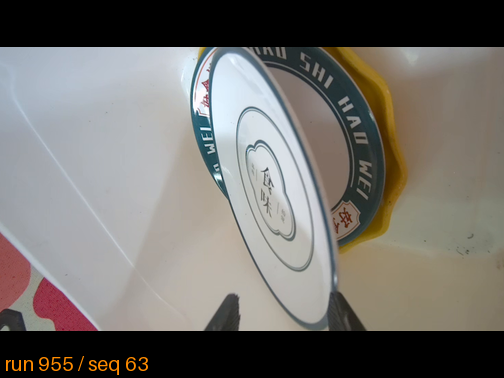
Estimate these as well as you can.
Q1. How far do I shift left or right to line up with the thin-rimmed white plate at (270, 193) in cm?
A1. Left: 0.6 centimetres.

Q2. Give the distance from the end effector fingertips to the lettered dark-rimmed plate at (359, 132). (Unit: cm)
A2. 9.5 centimetres.

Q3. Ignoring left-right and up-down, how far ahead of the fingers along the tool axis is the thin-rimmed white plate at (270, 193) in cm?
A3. 4.9 centimetres.

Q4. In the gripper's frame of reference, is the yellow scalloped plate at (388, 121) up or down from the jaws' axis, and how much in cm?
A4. Up: 5.6 centimetres.

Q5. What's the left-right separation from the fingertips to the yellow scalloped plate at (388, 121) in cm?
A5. Right: 6.2 centimetres.

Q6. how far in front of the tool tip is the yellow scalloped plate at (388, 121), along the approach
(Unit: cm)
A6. 7.1 centimetres.

